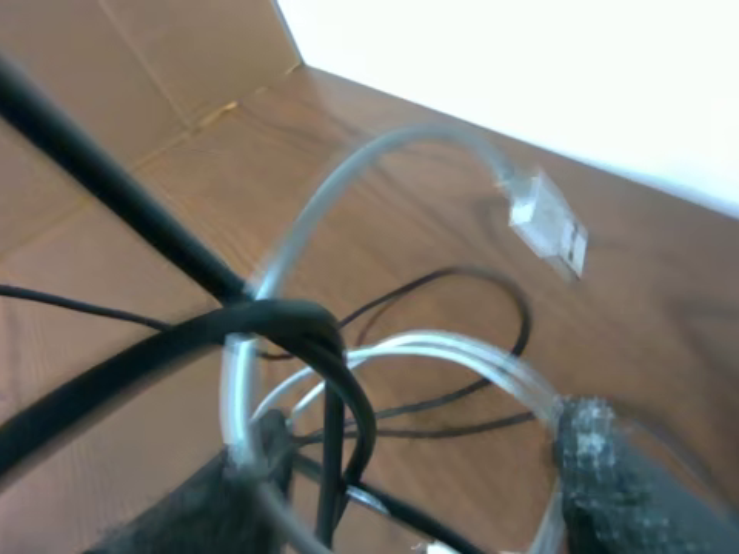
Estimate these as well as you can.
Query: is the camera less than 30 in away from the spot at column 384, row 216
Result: Yes
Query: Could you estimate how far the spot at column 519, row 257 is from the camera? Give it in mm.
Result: About 413 mm
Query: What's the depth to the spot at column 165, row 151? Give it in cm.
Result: About 79.9 cm
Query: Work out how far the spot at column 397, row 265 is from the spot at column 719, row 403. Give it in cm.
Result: About 26.9 cm
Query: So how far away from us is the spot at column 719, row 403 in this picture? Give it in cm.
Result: About 28.3 cm
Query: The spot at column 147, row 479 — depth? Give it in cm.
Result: About 40.1 cm
